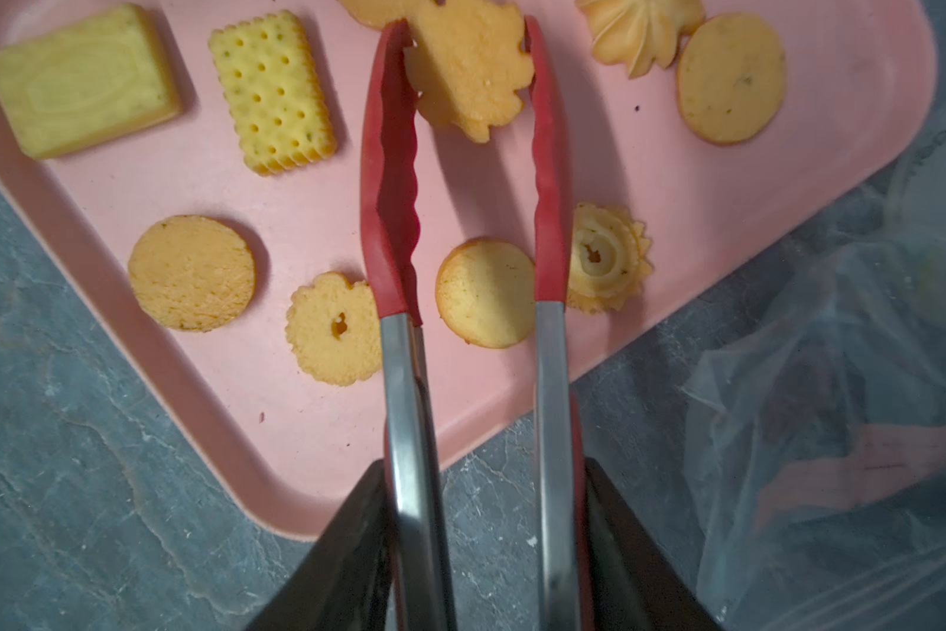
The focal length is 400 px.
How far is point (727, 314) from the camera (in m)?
0.168
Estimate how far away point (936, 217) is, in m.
0.150
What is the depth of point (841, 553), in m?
0.182
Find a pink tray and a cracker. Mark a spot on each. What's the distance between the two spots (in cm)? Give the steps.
Pink tray: pixel (284, 434), depth: about 16.1 cm
Cracker: pixel (733, 58), depth: about 14.7 cm
Difference in the image plane: about 22.0 cm
Depth difference = 16.1 - 14.7 = 1.4 cm
Straight-line distance = sqrt(difference in the image plane^2 + depth difference^2) = sqrt(22.0^2 + 1.4^2) = 22.0 cm
